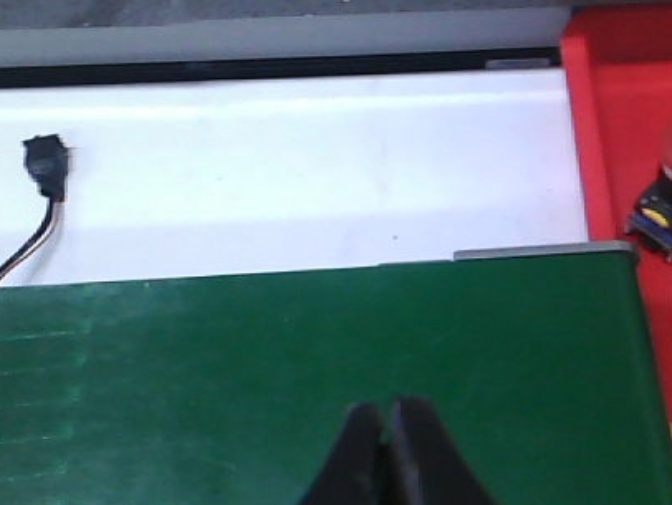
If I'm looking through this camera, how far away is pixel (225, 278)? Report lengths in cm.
35.5
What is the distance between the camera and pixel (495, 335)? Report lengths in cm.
33.0
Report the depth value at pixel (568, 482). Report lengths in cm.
29.7
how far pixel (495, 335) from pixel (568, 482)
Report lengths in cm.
6.3
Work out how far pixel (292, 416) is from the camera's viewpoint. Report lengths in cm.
32.2
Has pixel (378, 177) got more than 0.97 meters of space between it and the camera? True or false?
False.
